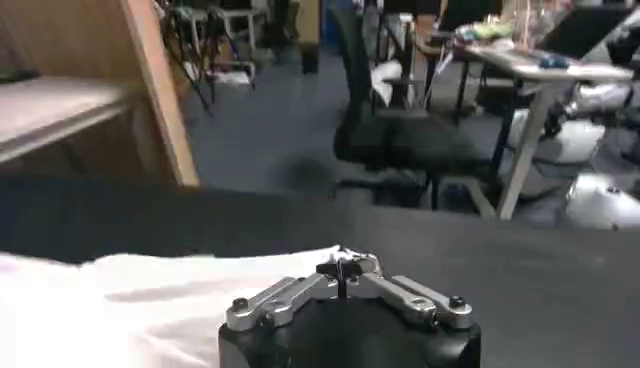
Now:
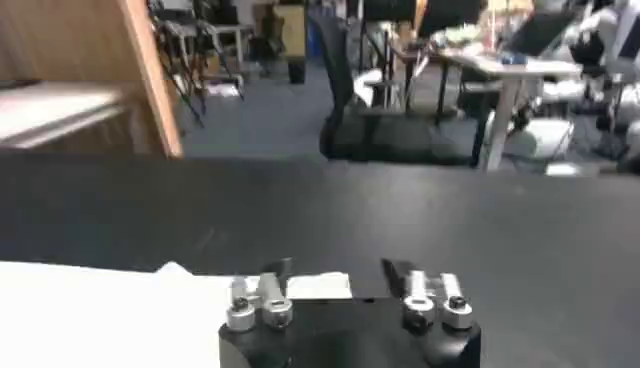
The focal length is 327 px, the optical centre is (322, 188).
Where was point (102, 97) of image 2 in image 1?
[102, 96]
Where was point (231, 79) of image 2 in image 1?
[242, 67]
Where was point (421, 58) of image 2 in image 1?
[445, 54]
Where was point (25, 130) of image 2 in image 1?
[12, 137]
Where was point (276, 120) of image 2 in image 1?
[287, 112]
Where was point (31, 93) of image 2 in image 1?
[30, 89]
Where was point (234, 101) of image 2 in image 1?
[245, 90]
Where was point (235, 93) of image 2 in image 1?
[246, 81]
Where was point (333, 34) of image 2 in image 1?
[353, 29]
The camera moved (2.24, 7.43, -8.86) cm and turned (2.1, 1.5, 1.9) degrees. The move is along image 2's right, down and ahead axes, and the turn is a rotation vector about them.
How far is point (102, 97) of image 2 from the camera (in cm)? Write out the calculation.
In image 1: (102, 96)
Lens distortion: small
Without the rotation = (102, 96) rotated by (-2.1, -1.5, -1.9) degrees = (89, 115)
Shift in y = 115 - 97 = 18 px
Pixels from centre = 115 - 188 = -73 px
Depth = (focal length * move down - pixels from centre * move ahead) / shift = (327 * 7.43 - (-73) * (-8.86)) / 18 = (2429.61 - 646.78) / 18 = 1782.83 / 18 = 99.0 cm
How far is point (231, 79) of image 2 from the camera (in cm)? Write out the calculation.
In image 1: (242, 67)
Lens distortion: small
Without the rotation = (242, 67) rotated by (-2.1, -1.5, -1.9) degrees = (230, 82)
Shift in y = 82 - 79 = 3 px, too small to triangulate
Estimated depth ~ 483.5 cm
